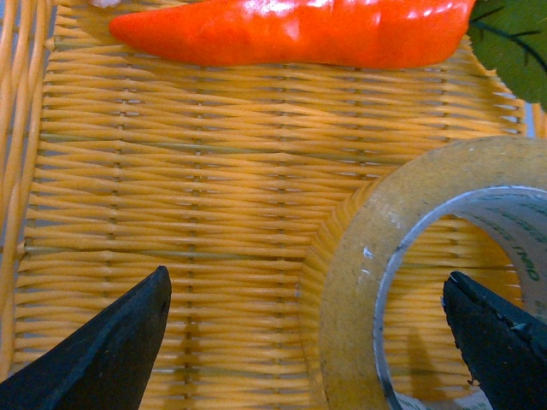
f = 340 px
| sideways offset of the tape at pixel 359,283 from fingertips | Right by 1.3 centimeters. |
